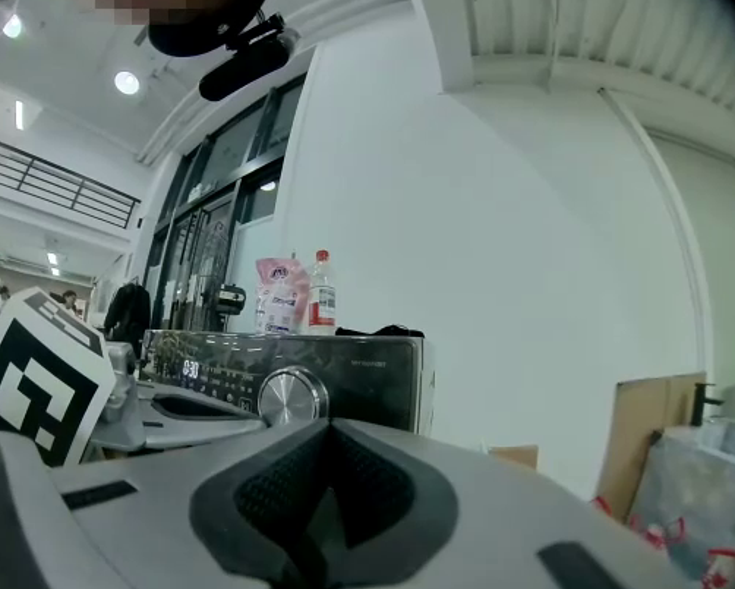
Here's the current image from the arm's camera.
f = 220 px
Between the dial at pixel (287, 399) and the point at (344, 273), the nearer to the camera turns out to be the dial at pixel (287, 399).
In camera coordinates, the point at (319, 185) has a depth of 1.24 m.
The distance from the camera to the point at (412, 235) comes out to 0.98 m.
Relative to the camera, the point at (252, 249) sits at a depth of 1.77 m.
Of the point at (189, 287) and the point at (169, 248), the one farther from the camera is the point at (169, 248).
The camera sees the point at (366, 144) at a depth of 1.19 m.
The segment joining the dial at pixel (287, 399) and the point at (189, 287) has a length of 2.63 m.
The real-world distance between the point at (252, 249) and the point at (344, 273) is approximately 1.18 m.
